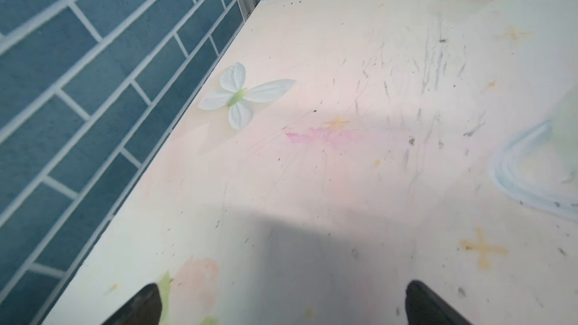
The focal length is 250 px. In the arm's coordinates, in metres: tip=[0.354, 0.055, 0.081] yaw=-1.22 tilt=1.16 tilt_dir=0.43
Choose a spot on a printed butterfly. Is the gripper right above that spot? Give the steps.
Printed butterfly: at (239, 95)
Where the gripper would land: (306, 313)
Error right in the image: about -0.066 m
Error up in the image: about 0.204 m
Image right, in the arm's axes = (cos(yaw), sin(yaw)) = (cos(-1.22), sin(-1.22)) = (0.344, -0.939)
Image up, in the arm's axes = (-sin(yaw), cos(yaw)) = (0.939, 0.344)
Move = error right * image right + error up * image up = -0.066 * (0.344, -0.939) + 0.204 * (0.939, 0.344) = (0.169, 0.132) m
Goal = tip + move = (0.354, 0.055) + (0.169, 0.132) = (0.523, 0.187) m
Length of the move = sqrt(0.169^2 + 0.132^2) = 0.214 m
Lined up (within 0.02 m)? 0.214 >= 0.02, so no
